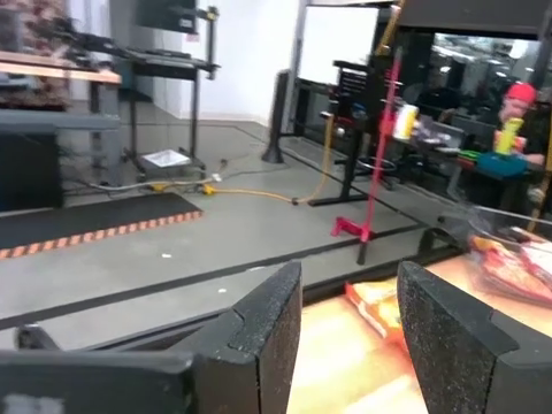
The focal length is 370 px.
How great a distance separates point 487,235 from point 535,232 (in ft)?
0.478

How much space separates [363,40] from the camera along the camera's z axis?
11.009ft

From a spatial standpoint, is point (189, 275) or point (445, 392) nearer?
point (445, 392)

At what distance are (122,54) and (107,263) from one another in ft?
4.678

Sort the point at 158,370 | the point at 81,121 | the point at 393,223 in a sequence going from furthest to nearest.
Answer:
the point at 393,223 > the point at 81,121 > the point at 158,370

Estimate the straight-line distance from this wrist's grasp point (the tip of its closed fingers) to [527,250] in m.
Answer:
0.569

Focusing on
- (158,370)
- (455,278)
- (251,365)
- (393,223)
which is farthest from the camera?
(393,223)

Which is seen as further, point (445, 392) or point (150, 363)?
point (445, 392)

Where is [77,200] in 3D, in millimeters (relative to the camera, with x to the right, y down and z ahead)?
(-1288, -41, 2568)

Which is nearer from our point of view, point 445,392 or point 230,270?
point 445,392

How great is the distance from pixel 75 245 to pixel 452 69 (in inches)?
125.79

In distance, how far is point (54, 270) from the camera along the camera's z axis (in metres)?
1.851

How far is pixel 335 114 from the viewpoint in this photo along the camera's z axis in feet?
8.203

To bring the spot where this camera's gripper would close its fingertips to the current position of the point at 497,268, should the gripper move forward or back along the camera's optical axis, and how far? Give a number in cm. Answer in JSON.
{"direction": "forward", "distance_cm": 45.0}

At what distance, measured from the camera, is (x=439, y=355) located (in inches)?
2.87

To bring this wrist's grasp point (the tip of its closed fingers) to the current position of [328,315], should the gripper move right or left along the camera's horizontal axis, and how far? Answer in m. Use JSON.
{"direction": "right", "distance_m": 0.048}

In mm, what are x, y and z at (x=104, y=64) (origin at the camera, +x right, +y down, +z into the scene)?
(-1141, -951, 2615)

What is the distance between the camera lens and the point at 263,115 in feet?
14.698

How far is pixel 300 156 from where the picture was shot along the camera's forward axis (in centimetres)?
391.1

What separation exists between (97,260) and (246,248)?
30.61 inches

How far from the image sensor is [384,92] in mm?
2214

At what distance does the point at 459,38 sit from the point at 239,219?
2.470m

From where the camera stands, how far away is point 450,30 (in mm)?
3001

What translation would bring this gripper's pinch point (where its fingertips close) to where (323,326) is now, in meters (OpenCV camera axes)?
(0.039, 0.128, 0.352)

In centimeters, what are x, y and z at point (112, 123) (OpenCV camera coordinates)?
(-106.3, -54.6, 255.3)

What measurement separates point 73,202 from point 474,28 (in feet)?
10.543

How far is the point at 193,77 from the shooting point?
271.8 cm
